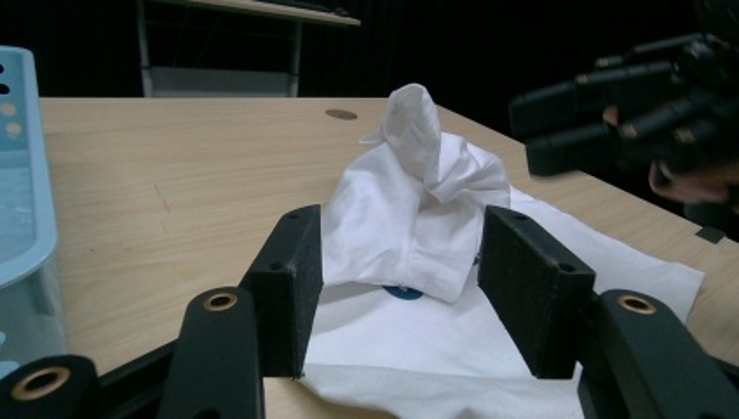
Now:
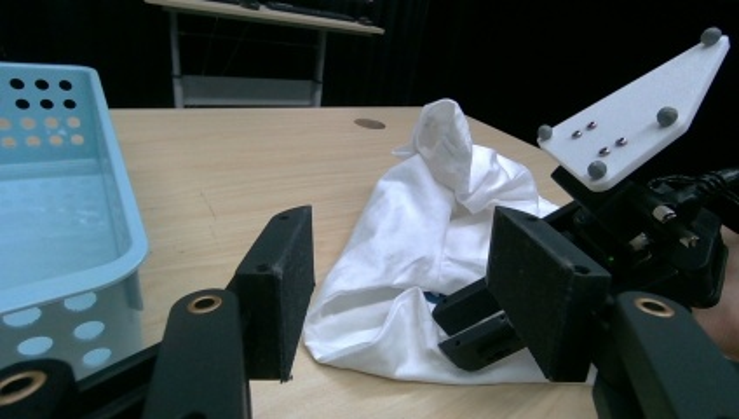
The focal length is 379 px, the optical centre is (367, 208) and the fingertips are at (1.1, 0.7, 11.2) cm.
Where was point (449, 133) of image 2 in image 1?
[417, 120]
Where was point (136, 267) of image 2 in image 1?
[40, 265]
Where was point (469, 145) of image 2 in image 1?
[438, 132]
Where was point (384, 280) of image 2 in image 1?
[348, 274]
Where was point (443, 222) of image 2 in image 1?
[411, 213]
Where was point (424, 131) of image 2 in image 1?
[392, 118]
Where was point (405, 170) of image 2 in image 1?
[372, 159]
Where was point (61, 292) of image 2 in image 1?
out of view
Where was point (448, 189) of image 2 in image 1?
[417, 178]
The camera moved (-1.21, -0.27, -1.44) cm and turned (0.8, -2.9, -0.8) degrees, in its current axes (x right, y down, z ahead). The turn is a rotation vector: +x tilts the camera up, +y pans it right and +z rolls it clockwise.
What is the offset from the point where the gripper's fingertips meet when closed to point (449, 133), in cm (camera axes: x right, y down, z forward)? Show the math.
Same point in image 1: (417, 120)
Lens distortion: small, but the parallax is too slight for a reliable depth
Estimated depth ≈ 29.1 cm
Right of the camera = (x - centre x) × depth / focal length = (449 - 367) × 29.1 / 379 = 6.3 cm
Down from the camera = (y - centre y) × depth / focal length = (133 - 208) × 29.1 / 379 = -5.8 cm
From the fingertips = (right, down, depth) - fingertips = (6.3, -5.8, 29.1) - (1.1, 0.7, 11.2) = (5.2, -6.5, 17.9) cm
Between the fingers? no
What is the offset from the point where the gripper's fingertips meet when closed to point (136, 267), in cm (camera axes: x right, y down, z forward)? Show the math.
Same point in image 1: (40, 265)
Lens distortion: small
With the camera's turn undone = (40, 265) rotated by (-0.8, 2.9, 0.8) degrees = (71, 264)
Parallax in x = 71 - 136 = -65 px
Pixels from centre = 71 - 367 = -296 px
Depth = (focal length × move right - pixels from centre × move ahead) / parallax = (379 × (-1.21) - (-296) × (-1.44)) / (-65) = (-458.59 - 426.24) / (-65) = -884.83 / (-65) = 13.6 cm
Right of the camera = (x - centre x) × depth / focal length = (136 - 367) × 13.6 / 379 = -8.3 cm
Down from the camera = (y - centre y) × depth / focal length = (267 - 208) × 13.6 / 379 = 2.1 cm
From the fingertips = (right, down, depth) - fingertips = (-8.3, 2.1, 13.6) - (1.1, 0.7, 11.2) = (-9.4, 1.4, 2.4) cm
Between the fingers? no
